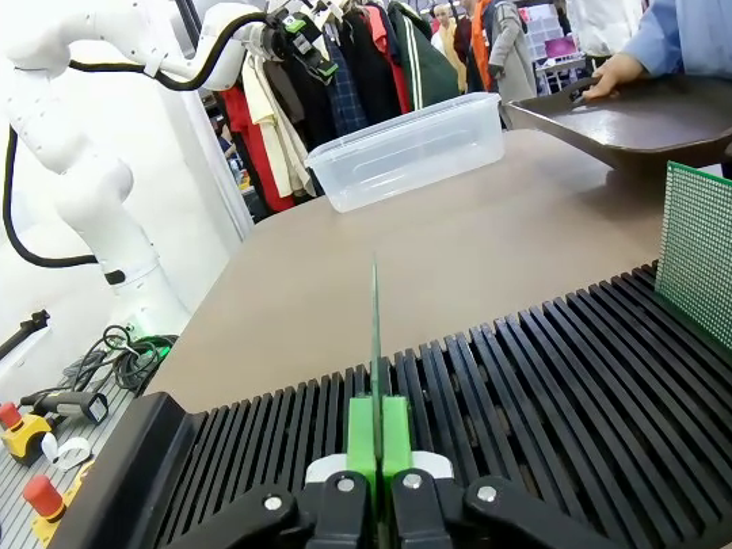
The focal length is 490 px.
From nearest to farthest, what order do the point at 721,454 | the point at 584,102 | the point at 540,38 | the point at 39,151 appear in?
1. the point at 721,454
2. the point at 584,102
3. the point at 39,151
4. the point at 540,38

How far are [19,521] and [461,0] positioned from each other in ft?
12.500

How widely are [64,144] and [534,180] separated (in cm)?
80.9

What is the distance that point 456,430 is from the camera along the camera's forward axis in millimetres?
209

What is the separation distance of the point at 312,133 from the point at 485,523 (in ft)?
6.579

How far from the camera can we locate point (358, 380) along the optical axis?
0.277 meters

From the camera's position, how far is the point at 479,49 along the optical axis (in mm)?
3128

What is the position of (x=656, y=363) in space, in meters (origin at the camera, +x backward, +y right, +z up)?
(-0.195, 0.134, -0.040)

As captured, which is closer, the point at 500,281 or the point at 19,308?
the point at 500,281

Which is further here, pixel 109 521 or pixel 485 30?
pixel 485 30

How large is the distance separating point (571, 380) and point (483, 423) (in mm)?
47

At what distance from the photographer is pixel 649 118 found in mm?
494

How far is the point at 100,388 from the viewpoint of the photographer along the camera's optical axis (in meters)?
0.788

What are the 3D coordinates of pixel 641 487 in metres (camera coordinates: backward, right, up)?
(-0.144, 0.099, -0.076)

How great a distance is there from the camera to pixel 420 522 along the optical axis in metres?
0.089

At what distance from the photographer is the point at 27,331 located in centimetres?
107.6

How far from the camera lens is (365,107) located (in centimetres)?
187.2

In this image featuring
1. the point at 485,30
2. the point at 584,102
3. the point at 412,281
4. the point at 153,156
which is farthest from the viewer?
the point at 485,30

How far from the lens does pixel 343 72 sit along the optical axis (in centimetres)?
181.1

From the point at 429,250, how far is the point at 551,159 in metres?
0.303

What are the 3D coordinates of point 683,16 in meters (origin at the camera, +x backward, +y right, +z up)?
(-0.490, 0.423, 0.350)

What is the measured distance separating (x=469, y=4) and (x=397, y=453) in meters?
3.705
